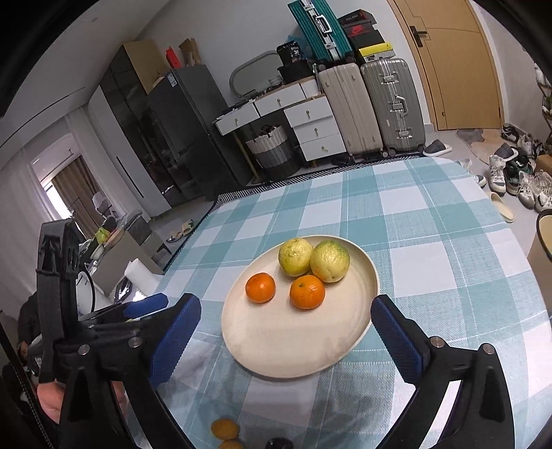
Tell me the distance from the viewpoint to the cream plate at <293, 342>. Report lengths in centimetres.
22.1 centimetres
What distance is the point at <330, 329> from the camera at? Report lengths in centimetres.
21.6 centimetres
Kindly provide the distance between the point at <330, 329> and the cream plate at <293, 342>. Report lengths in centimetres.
4.4 centimetres
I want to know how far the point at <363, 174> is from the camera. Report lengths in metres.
0.446 metres
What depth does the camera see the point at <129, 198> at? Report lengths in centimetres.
289.6 centimetres
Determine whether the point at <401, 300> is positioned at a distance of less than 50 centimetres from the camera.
Yes
